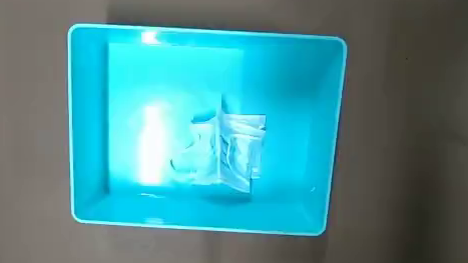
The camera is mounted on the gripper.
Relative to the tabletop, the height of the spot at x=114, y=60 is 0.000 meters.
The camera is 0.565 meters above the tabletop.
